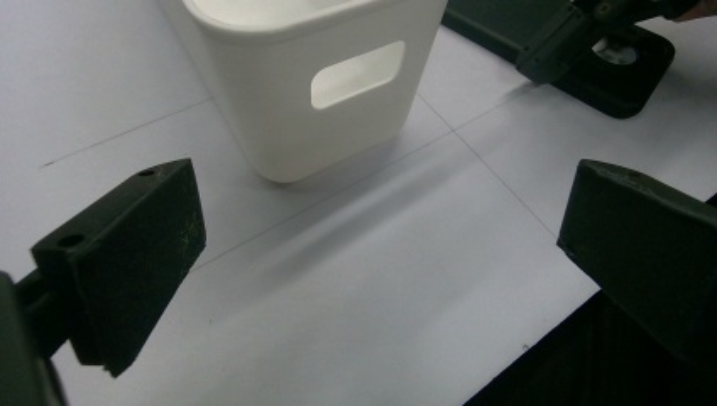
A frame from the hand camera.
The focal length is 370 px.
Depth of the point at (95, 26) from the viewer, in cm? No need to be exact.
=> 24 cm
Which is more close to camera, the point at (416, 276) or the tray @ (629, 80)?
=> the point at (416, 276)
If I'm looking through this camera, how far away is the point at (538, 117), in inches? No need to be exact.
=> 9 in
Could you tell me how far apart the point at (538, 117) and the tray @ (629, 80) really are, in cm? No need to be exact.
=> 6 cm
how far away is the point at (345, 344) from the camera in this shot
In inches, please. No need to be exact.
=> 6 in
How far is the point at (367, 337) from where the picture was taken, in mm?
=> 150 mm
